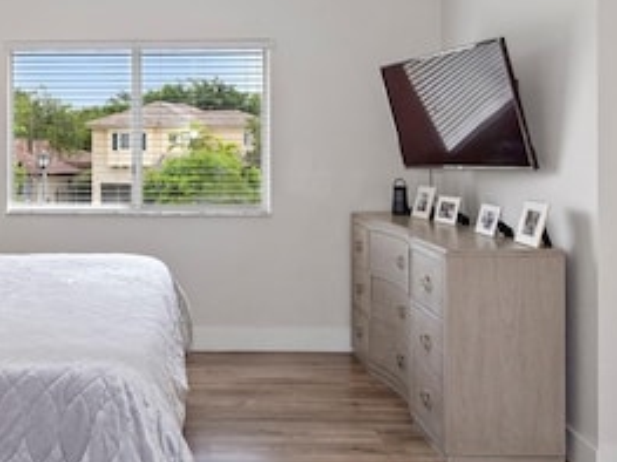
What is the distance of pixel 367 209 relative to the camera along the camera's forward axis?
5328mm

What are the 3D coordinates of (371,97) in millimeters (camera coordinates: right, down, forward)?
(385, -865, 5272)

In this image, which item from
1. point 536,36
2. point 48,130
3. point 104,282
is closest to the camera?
point 104,282

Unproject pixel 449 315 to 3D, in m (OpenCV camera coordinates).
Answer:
(0.57, 0.35, 3.57)

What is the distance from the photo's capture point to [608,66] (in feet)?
11.1

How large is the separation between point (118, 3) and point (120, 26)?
150mm

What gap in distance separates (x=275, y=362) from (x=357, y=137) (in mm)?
1523

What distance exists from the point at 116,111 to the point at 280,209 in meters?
1.25

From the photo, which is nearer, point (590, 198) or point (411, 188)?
point (590, 198)

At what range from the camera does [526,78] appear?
407cm

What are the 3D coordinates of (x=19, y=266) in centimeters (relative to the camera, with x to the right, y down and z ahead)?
(-131, 16, 350)

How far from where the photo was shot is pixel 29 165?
16.5 ft

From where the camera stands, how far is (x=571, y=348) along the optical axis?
3719mm

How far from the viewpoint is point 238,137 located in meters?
5.24

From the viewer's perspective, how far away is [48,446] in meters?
1.89

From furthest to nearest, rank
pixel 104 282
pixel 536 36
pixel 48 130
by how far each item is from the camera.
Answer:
1. pixel 48 130
2. pixel 536 36
3. pixel 104 282

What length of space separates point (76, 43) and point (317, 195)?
185 centimetres

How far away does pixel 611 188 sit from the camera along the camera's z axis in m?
3.40

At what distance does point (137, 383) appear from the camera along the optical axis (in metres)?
2.00

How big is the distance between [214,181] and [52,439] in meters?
3.44

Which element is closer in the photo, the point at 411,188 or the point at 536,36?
the point at 536,36

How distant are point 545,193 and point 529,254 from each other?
0.43 metres

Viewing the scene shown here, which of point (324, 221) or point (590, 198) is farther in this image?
point (324, 221)
